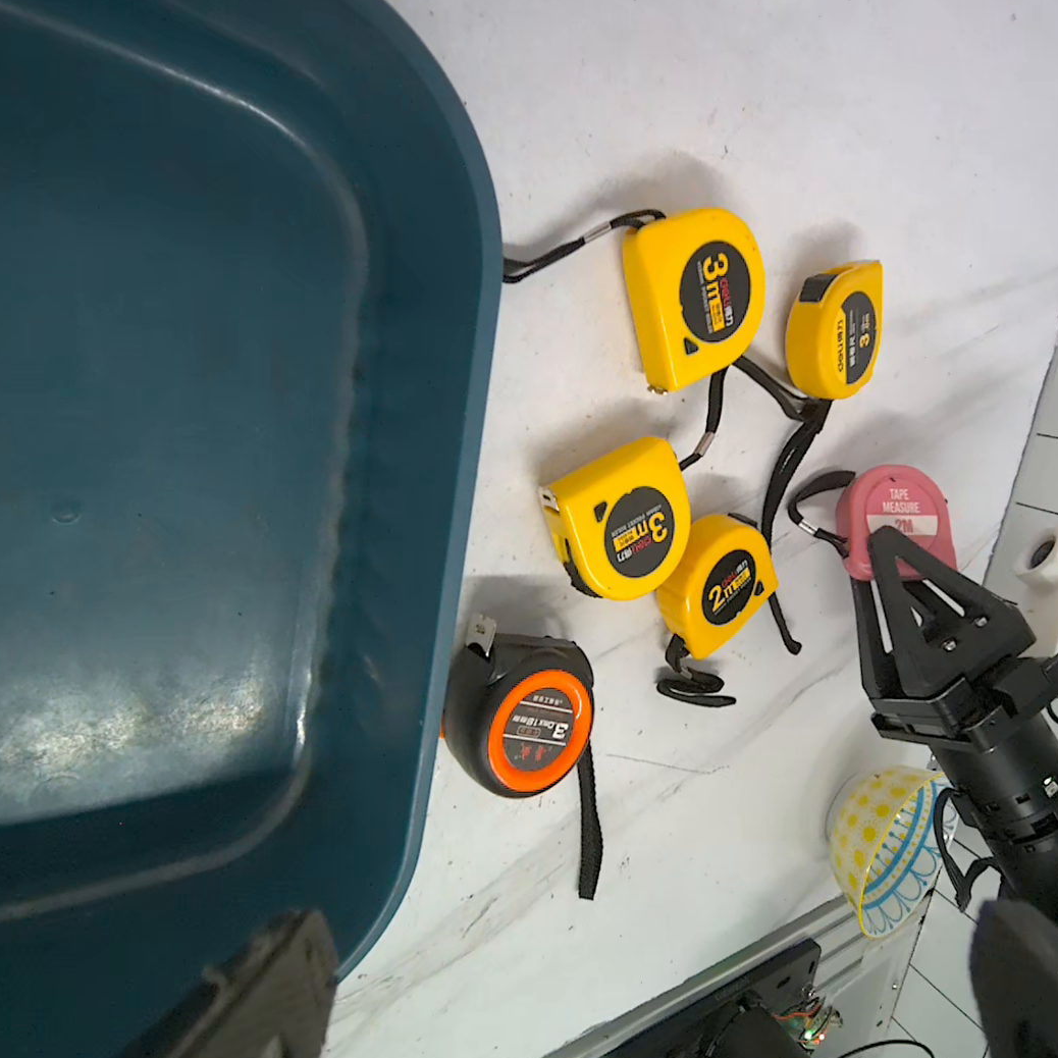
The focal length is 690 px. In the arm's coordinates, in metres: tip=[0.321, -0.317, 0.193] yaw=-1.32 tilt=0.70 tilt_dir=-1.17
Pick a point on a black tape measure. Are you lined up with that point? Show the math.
Black tape measure: at (520, 681)
Going straight down, the gripper lands at: (279, 556)
Gap right in the image: about 0.064 m
Gap up in the image: about -0.052 m
Image right, in the arm's axes = (cos(yaw), sin(yaw)) = (cos(-1.32), sin(-1.32)) = (0.248, -0.969)
Image up, in the arm's axes = (-sin(yaw), cos(yaw)) = (0.969, 0.248)
Move = gap right * image right + gap up * image up = 0.064 * (0.248, -0.969) + (-0.052) * (0.969, 0.248) = (-0.035, -0.075) m
New position = tip + move = (0.321, -0.317) + (-0.035, -0.075) = (0.286, -0.392) m
Length of the move = sqrt((-0.035)^2 + (-0.075)^2) = 0.083 m
Lined up (within 0.02 m)? 0.083 >= 0.02, so no
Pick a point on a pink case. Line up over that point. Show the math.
Pink case: at (894, 494)
Going straight down, the gripper lands at: (279, 556)
Gap right in the image: about 0.282 m
Gap up in the image: about -0.026 m (as if seen from straight overhead; perspective puts the point's pixel above the landing spot)
Image right, in the arm's axes = (cos(yaw), sin(yaw)) = (cos(-1.32), sin(-1.32)) = (0.248, -0.969)
Image up, in the arm's axes = (-sin(yaw), cos(yaw)) = (0.969, 0.248)
Move = gap right * image right + gap up * image up = 0.282 * (0.248, -0.969) + (-0.026) * (0.969, 0.248) = (0.045, -0.280) m
New position = tip + move = (0.321, -0.317) + (0.045, -0.280) = (0.366, -0.597) m
Length of the move = sqrt(0.045^2 + (-0.280)^2) = 0.284 m
Lined up before moving (within 0.02 m)? 0.284 >= 0.02, so no
